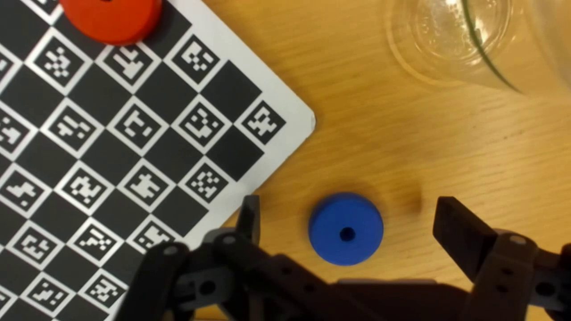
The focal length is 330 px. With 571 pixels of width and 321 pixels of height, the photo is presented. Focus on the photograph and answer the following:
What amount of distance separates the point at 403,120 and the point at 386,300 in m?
0.097

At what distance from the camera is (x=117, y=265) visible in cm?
16.6

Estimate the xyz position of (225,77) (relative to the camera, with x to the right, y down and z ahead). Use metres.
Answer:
(-0.027, -0.038, 0.145)

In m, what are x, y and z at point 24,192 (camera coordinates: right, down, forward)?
(-0.122, 0.014, 0.152)

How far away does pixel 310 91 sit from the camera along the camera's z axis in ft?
0.513

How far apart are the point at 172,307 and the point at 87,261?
0.102 m

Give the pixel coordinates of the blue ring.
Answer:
(345, 216)

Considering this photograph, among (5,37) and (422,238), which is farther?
(422,238)

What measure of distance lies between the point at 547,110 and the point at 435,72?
0.061 metres

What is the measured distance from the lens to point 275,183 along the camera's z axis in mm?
166

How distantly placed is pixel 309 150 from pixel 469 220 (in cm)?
7.5

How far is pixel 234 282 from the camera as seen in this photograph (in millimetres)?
115

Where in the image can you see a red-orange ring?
(111, 22)

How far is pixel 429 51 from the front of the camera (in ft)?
0.503

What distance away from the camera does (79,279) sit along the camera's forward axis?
0.166 meters

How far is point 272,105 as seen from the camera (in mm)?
150

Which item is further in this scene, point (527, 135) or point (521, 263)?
point (527, 135)

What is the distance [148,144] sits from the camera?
0.150 metres

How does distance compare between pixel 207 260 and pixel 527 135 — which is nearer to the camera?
pixel 207 260
